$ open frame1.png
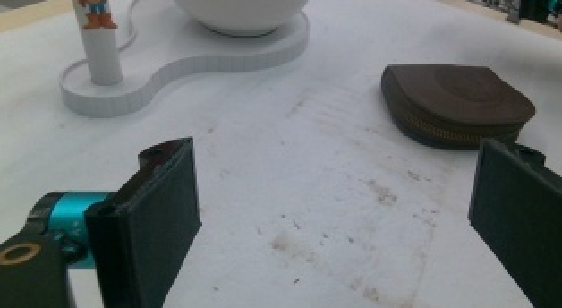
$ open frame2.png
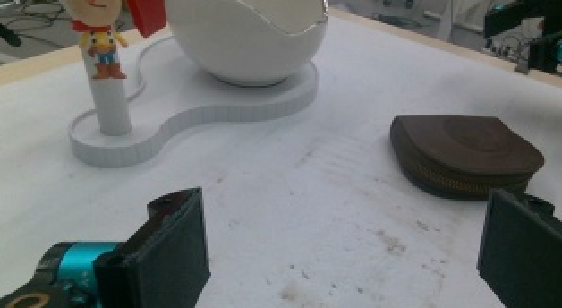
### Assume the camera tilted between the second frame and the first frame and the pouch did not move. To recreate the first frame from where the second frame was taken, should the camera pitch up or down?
down

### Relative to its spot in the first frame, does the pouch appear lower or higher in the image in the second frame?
lower

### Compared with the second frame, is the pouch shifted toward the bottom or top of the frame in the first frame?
top

